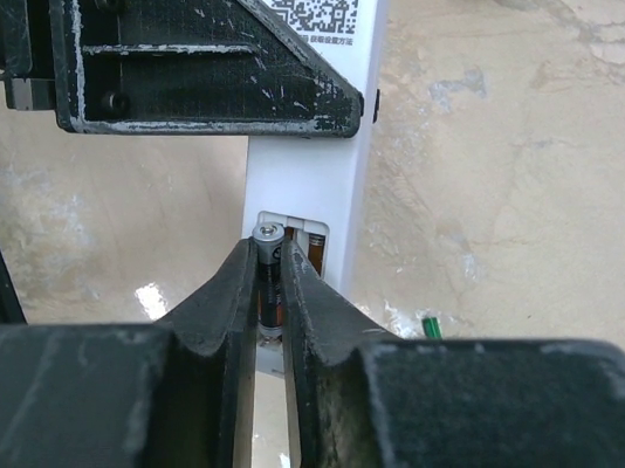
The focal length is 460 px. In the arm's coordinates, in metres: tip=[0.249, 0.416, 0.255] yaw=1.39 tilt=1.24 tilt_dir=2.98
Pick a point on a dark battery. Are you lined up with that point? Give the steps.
Dark battery: at (268, 234)
Where the gripper would land if lowered vertically: (269, 249)
Error right in the picture ~ 0.001 m
Error up in the picture ~ 0.001 m
Picture right, in the arm's axes = (cos(yaw), sin(yaw)) = (cos(1.39), sin(1.39)) = (0.180, 0.984)
Picture up, in the arm's axes = (-sin(yaw), cos(yaw)) = (-0.984, 0.180)
Move = error right * picture right + error up * picture up = 0.001 * (0.180, 0.984) + 0.001 * (-0.984, 0.180) = (-0.001, 0.001) m
New position = tip + move = (0.249, 0.416) + (-0.001, 0.001) = (0.248, 0.417) m
Distance to move = sqrt((-0.001)**2 + 0.001**2) = 0.001 m
Lined up (within 0.02 m)? 0.001 < 0.02, so yes
